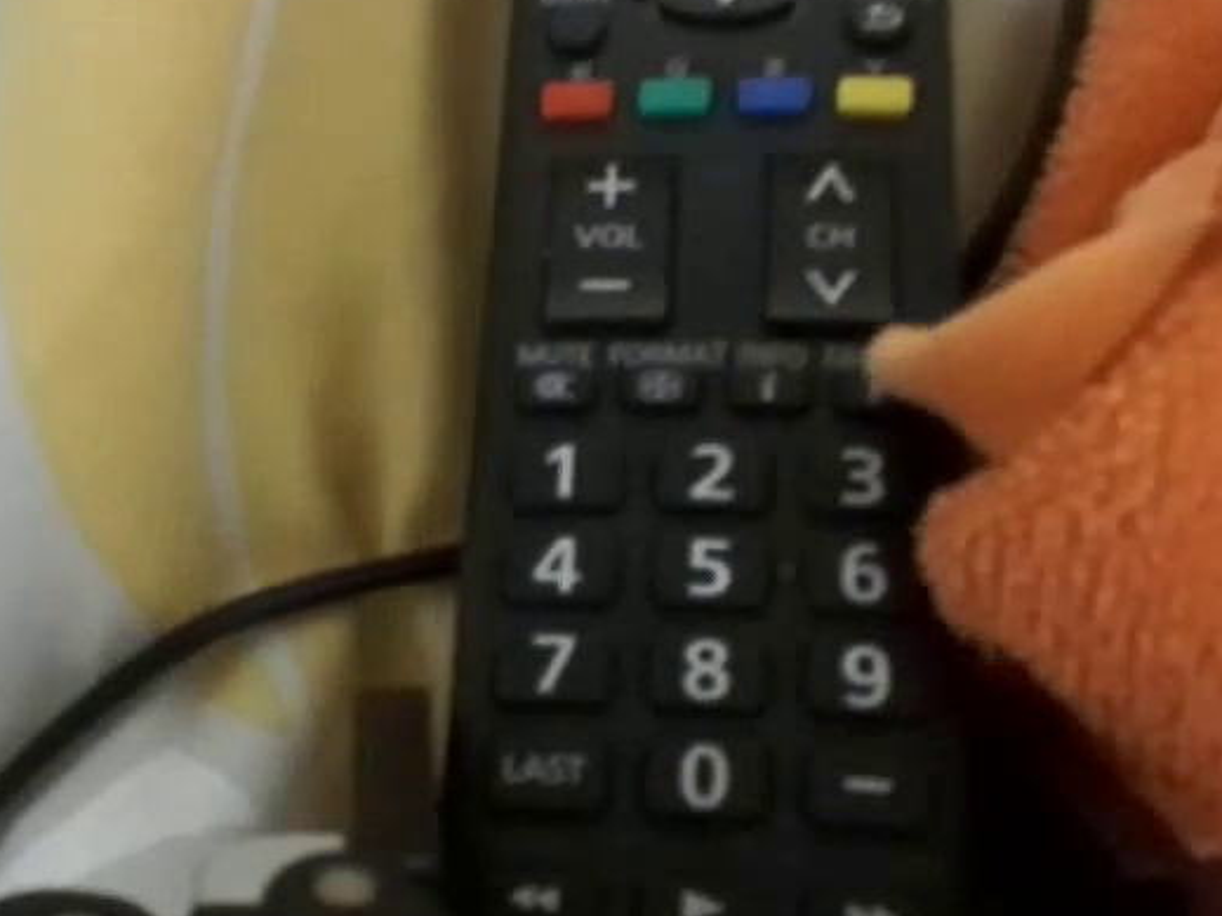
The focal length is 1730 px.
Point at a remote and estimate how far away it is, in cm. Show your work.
Location: (702, 738)
Edges: (471, 468), (949, 456)
Span in pixels = sqrt((949 - 471)**2 + (468 - 456)**2) = 478 px
Physical span ~ 4.7 cm
Depth = focal length * physical span / span in pixels = 1730 * 4.7 / 478 = 17.0 cm
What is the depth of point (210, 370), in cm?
19.3
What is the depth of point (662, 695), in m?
0.164
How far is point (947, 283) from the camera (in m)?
0.174
